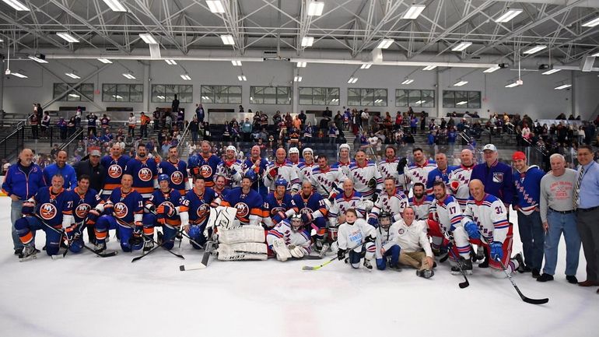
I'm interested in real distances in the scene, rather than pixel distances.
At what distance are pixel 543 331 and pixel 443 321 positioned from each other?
84 centimetres

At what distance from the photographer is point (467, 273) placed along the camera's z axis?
5172 mm

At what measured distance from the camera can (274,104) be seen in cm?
2662

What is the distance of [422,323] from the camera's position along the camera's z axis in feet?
11.9

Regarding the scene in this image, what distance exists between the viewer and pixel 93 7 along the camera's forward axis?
1909 cm

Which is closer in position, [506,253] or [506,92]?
[506,253]

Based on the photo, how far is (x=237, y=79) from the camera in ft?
86.8

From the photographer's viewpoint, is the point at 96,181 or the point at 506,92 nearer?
the point at 96,181

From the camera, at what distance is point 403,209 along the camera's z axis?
19.0 ft

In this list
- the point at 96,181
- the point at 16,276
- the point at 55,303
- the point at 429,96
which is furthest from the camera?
the point at 429,96

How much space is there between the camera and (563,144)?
18.1 metres

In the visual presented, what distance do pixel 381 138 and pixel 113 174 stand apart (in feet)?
39.7

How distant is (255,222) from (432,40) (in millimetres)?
15928

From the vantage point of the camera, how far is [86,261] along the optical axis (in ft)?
18.8

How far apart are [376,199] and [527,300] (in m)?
2.94

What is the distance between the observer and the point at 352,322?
3.64 metres

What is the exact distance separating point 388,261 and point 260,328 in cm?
265

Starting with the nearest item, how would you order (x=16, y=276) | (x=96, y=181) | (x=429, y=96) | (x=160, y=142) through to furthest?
(x=16, y=276)
(x=96, y=181)
(x=160, y=142)
(x=429, y=96)

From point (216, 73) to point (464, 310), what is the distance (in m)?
24.9

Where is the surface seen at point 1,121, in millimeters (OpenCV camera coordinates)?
(-17741, -2829, 22984)

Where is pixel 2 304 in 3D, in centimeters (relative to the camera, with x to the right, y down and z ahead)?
(-307, 141, 399)

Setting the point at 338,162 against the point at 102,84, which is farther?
the point at 102,84

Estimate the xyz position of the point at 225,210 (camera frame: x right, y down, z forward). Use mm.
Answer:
(-1187, 678, 6223)
